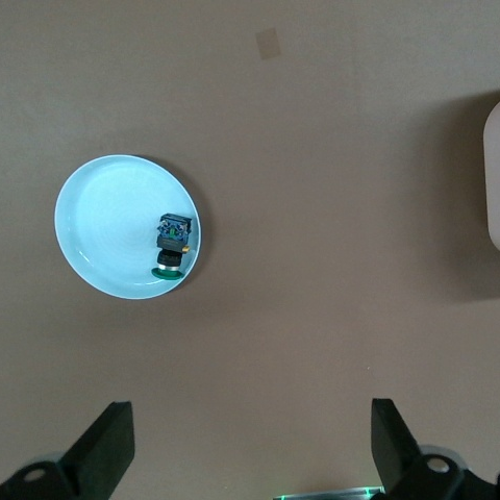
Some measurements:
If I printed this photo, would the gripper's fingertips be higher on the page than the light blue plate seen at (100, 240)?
no
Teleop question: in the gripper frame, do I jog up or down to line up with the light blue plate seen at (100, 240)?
up
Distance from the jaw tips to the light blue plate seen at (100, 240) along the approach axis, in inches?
~14.3 inches
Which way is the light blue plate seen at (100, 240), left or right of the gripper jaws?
left
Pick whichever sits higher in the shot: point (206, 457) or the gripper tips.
the gripper tips
